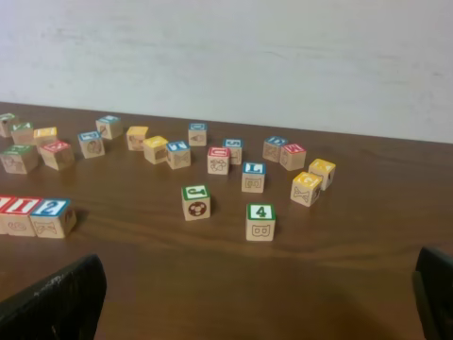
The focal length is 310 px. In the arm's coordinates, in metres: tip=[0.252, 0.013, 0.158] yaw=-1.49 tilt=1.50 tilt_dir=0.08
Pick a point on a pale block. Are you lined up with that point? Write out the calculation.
Pale block: at (323, 168)
Going straight down, the gripper lands: below the picture
Offset right in the picture ≈ 0.101 m
Offset up in the picture ≈ 0.313 m
Picture right, in the arm's axes = (cos(yaw), sin(yaw)) = (cos(-1.49), sin(-1.49)) = (0.081, -0.997)
Picture up, in the arm's axes = (-sin(yaw), cos(yaw)) = (0.997, 0.081)
Move = offset right · picture right + offset up · picture up = 0.101 · (0.081, -0.997) + 0.313 · (0.997, 0.081) = (0.320, -0.075) m
New position = tip + move = (0.252, 0.013) + (0.320, -0.075) = (0.572, -0.062) m
Distance to move = √(0.320² + (-0.075)²) = 0.329 m
Lined up (within 0.02 m)? 0.329 ≥ 0.02, so no
